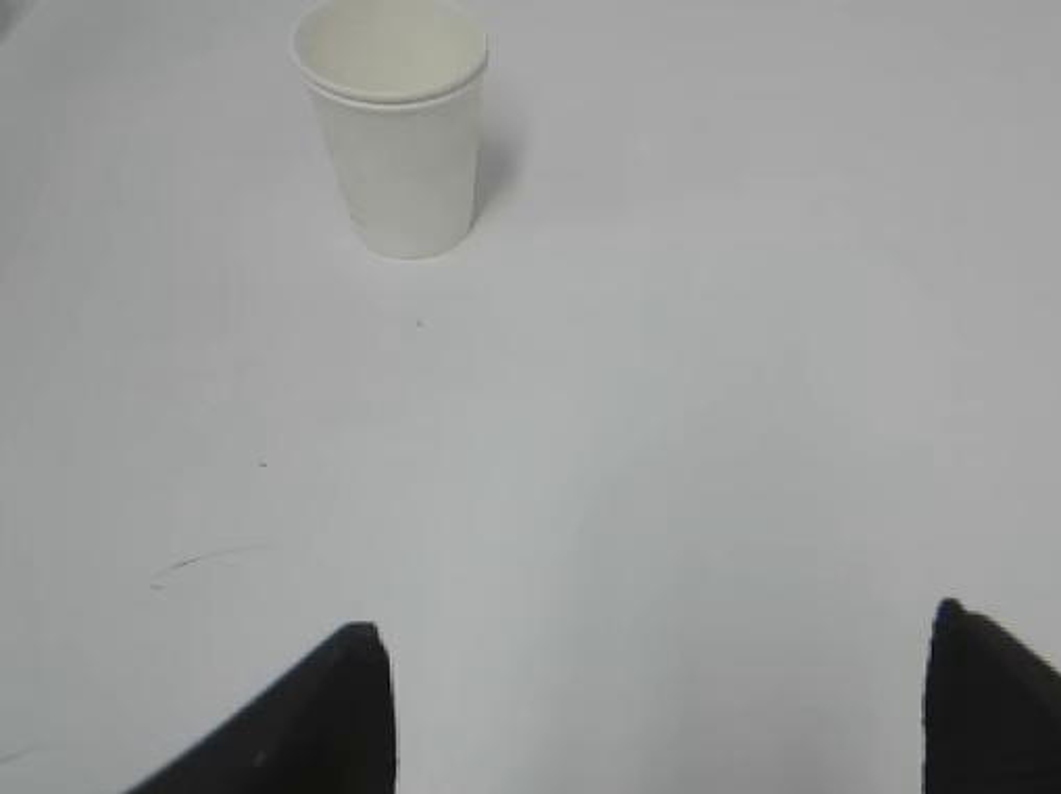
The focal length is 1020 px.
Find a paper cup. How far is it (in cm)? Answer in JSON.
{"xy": [390, 67], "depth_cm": 43.3}
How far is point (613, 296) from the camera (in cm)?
44.5
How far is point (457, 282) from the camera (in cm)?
44.1
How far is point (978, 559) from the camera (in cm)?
38.4
